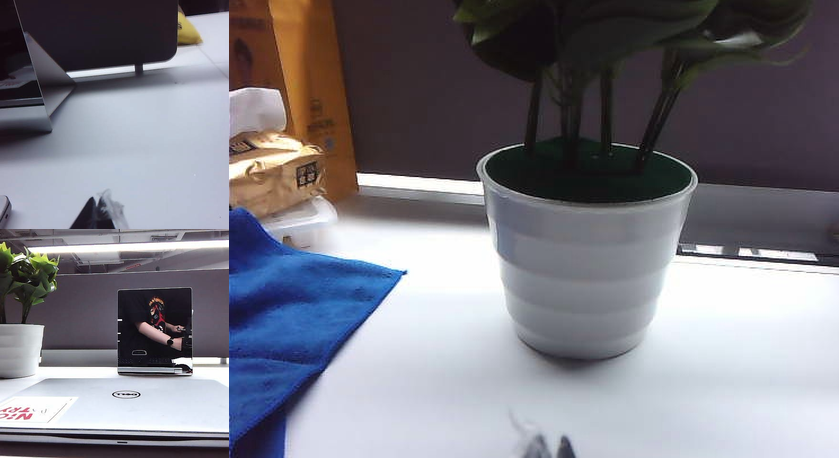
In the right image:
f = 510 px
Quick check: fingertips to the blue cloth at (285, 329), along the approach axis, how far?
9.5 inches ahead.
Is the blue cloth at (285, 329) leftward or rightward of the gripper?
Looks like left.
